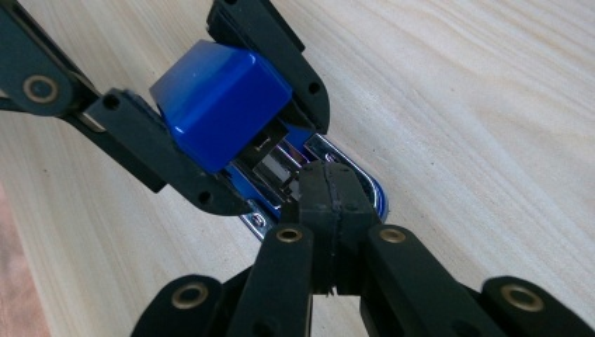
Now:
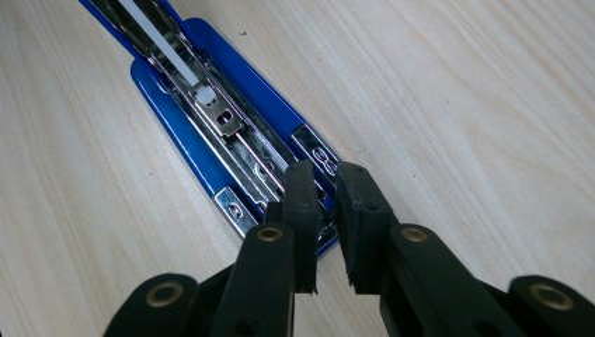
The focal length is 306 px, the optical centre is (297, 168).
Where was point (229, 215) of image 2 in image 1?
[254, 225]
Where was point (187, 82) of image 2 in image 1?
moved
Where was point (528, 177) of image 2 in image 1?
[552, 146]
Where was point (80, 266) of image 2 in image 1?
[127, 292]
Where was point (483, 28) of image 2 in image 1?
[473, 20]
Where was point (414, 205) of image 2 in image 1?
[438, 192]
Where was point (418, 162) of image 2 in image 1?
[434, 149]
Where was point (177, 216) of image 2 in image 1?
[210, 235]
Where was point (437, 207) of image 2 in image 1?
[461, 190]
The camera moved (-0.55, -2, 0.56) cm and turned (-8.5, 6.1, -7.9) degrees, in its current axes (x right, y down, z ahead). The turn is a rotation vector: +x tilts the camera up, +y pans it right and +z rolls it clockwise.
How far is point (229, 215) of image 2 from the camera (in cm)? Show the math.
Same point in image 1: (254, 225)
Lens distortion: small
With the camera's turn undone = (254, 225) rotated by (8.5, -6.1, 7.9) degrees = (217, 171)
Disparity in y = 171 - 215 = -44 px
Pixels from centre = 171 - 168 = 3 px
Depth = (focal length * move down - pixels from centre * move ahead) / disparity = (306 * (-2) - 3 * 0.56) / (-44) = (-612 - 1.68) / (-44) = -613.68 / (-44) = 13.9 cm
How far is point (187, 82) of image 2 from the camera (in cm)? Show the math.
Same point in image 1: it moved, so can't triangulate
Depth by eye: about 13.8 cm
